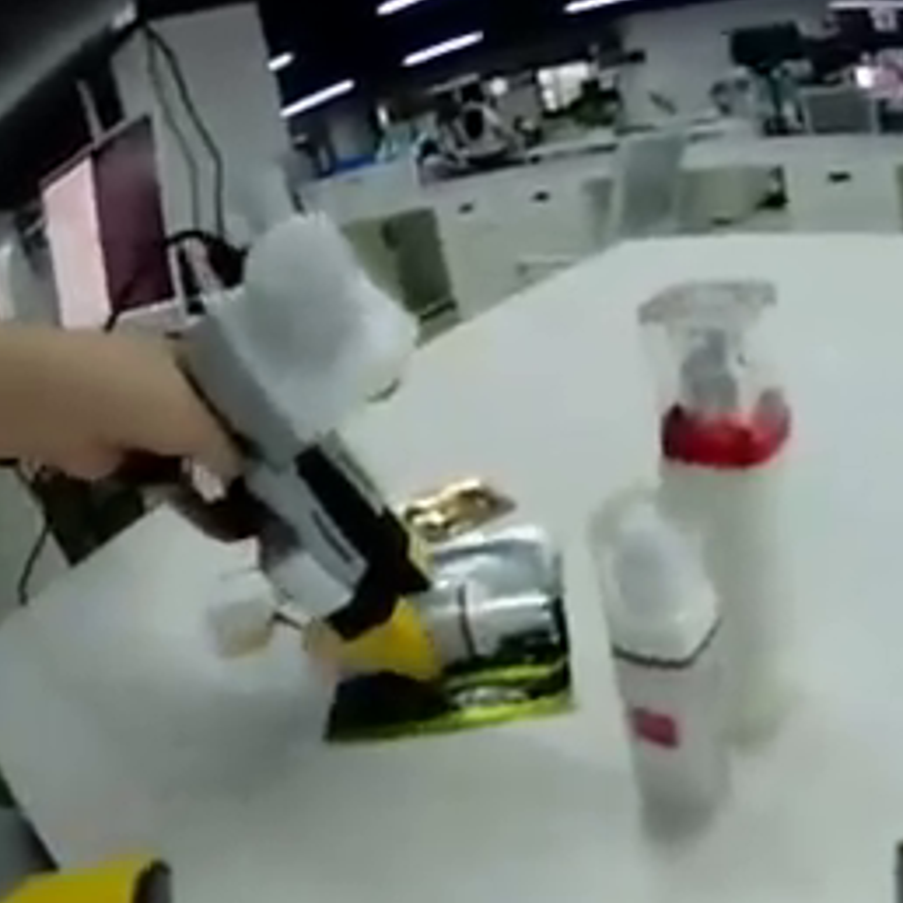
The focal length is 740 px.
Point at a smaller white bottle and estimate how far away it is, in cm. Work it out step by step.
Location: (659, 600)
Edge pixels: (618, 669), (721, 651)
Size in pixels = sqrt((721 - 618)^2 + (669 - 651)^2) = 105 px
Physical size: about 3.1 cm
Distance = focal length * physical size / size in pixels = 740 * 3.1 / 105 = 21.8 cm
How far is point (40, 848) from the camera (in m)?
0.291
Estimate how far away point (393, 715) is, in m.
0.322
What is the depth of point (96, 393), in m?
0.222
